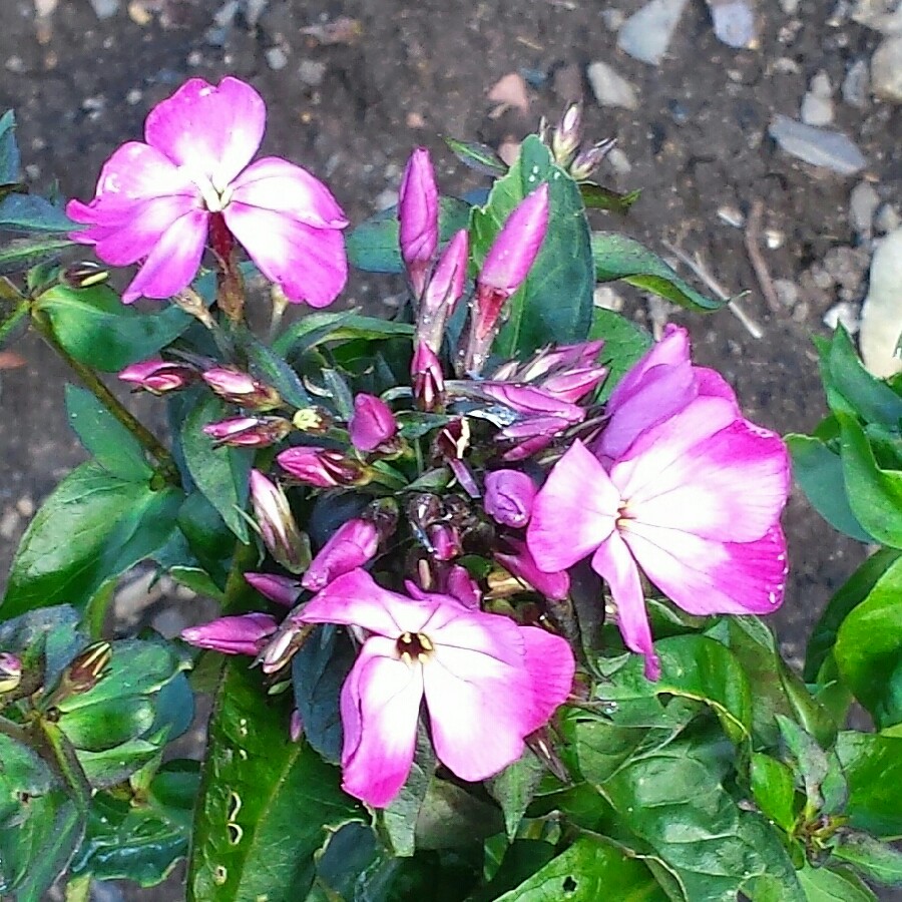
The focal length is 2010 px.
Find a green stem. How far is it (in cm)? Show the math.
Position in the image: (110, 401)
Edge pixels: (32, 319), (176, 471)
Size in pixels = √((176 - 32)² + (471 - 319)²) = 209 px
Real size ≈ 2.4 cm
Distance from the camera = focal length × real size / size in pixels = 2010 × 2.4 / 209 = 23.1 cm
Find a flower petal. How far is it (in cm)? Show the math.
Position in the image: (379, 723)
Edge pixels: (373, 807), (385, 640)
Size in pixels = √((385 - 373)² + (807 - 640)²) = 167 px
Real size ≈ 1.5 cm
Distance from the camera = focal length × real size / size in pixels = 2010 × 1.5 / 167 = 18.1 cm
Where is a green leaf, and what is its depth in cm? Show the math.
Position in the image: (554, 261)
Edge pixels: (528, 136), (550, 341)
Size in pixels = √((550 - 528)² + (341 - 136)²) = 206 px
Real size ≈ 2.2 cm
Distance from the camera = focal length × real size / size in pixels = 2010 × 2.2 / 206 = 21.5 cm
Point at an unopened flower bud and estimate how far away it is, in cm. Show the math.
Position in the image: (504, 273)
Edge pixels: (464, 369), (546, 182)
Size in pixels = √((546 - 464)² + (369 - 182)²) = 204 px
Real size ≈ 2.0 cm
Distance from the camera = focal length × real size / size in pixels = 2010 × 2.0 / 204 = 19.7 cm
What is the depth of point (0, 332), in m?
0.22
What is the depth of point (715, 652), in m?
0.22
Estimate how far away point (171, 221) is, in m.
0.19
